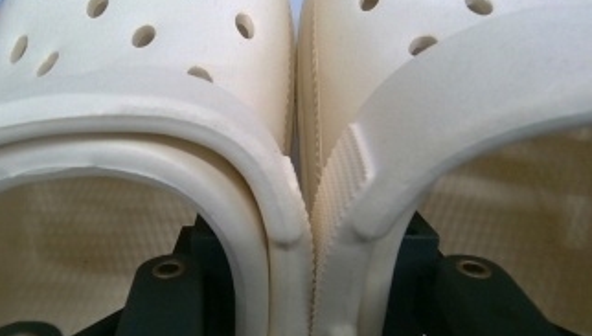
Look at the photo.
is the spot at <300, 287> more distant from the lens than the spot at <521, 254>
Return a boolean. False
is the spot at <416, 316> more distant from the lens than the spot at <146, 316>
Return a boolean. True
is the spot at <451, 232> more distant from the lens than the spot at <409, 274>
Return a boolean. True
Depth of the spot at <458, 202> from the viewer? Round it. 16cm from the camera.
distance from the spot at <409, 274> to the spot at <521, 254>? Round it. I'd say 10cm.
Not the pixel distance, the real one: how far is the spot at <146, 316> from the spot at <451, 232>? Round it. About 13cm.
Based on this photo, what's the distance between the spot at <458, 202> and the spot at <300, 287>? Round it. Close to 11cm.
